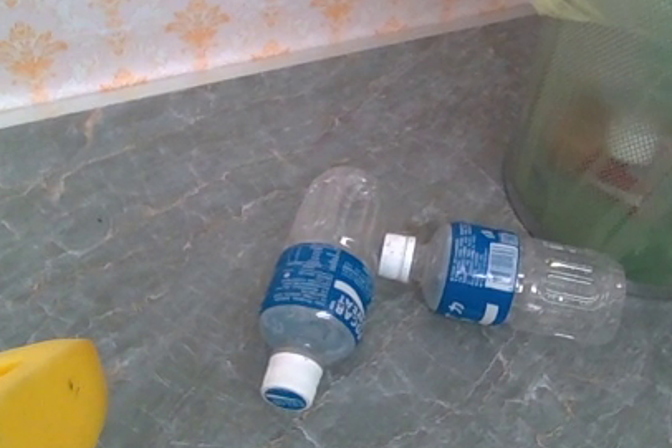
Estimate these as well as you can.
### Am I to the right of the pale-green lined bin at column 664, row 162, meaning I should slide left?
Options: No | Yes
No

### How far forward along the approach axis does the pale-green lined bin at column 664, row 162 sit relative to the gripper's fingertips?
Options: 0.289 m | 0.050 m | 0.161 m | 0.089 m
0.289 m

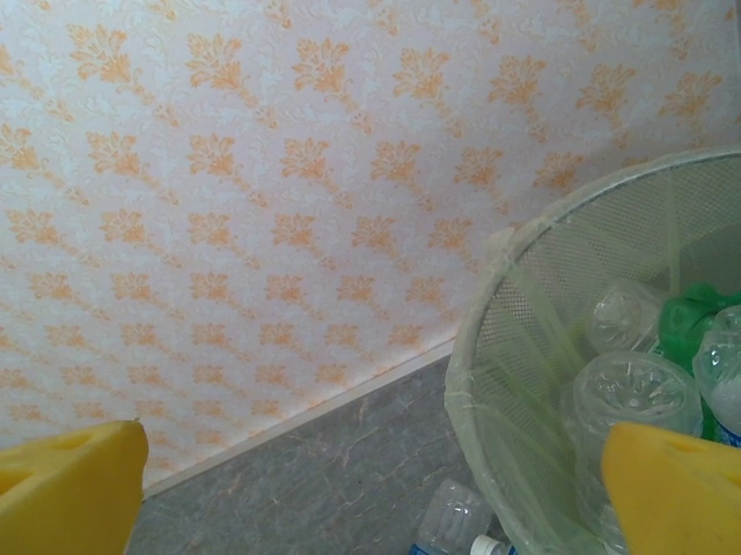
### Am I to the right of the loose bottles at column 452, row 520, meaning I should slide left?
Options: Yes | No
No

### How far forward along the approach axis does the loose bottles at column 452, row 520 sit relative to the gripper's fingertips?
Options: 0.233 m | 0.455 m
0.233 m

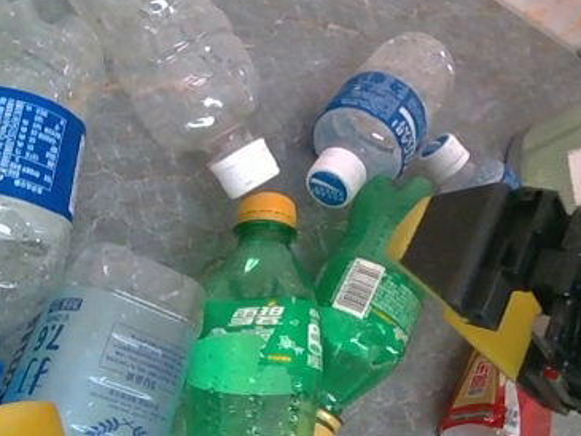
### Am I to the right of the orange cap at column 266, row 209, meaning I should slide left?
Options: Yes | No
Yes

### How far forward along the approach axis does the orange cap at column 266, row 209 sit relative to the gripper's fingertips?
Options: 0.073 m | 0.208 m | 0.123 m
0.208 m

